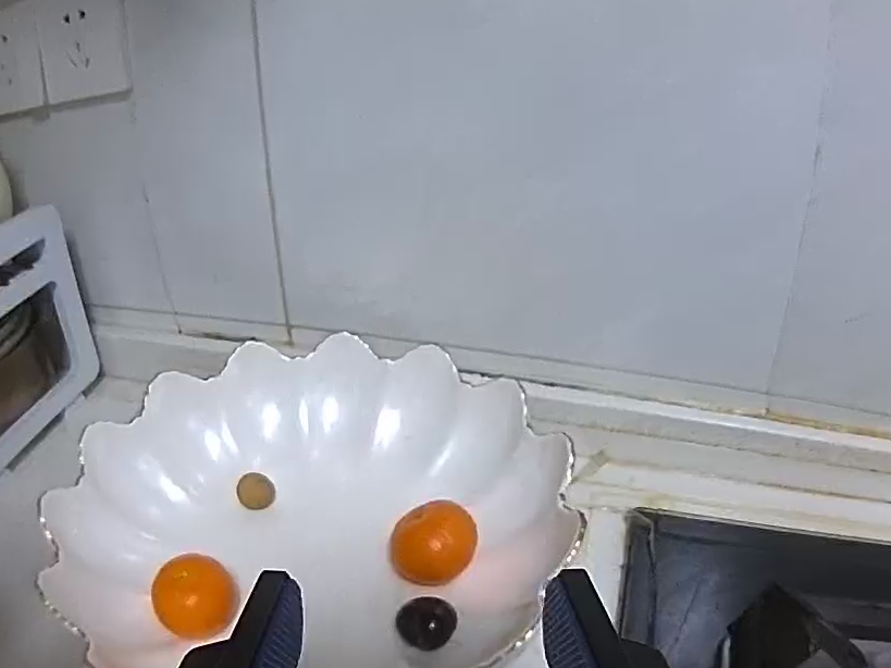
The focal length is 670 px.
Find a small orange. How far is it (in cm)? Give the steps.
Pixel: (433, 543)
Opposite edges: (391, 542), (477, 542)
Size in the image = 477 - 391 = 86 px
Physical size ~ 4.5 cm
Depth = focal length * physical size / size in the image = 670 * 4.5 / 86 = 35.1 cm
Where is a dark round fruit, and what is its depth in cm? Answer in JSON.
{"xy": [427, 621], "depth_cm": 30.8}
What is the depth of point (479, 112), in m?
0.358
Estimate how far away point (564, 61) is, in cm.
32.6
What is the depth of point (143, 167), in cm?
44.2
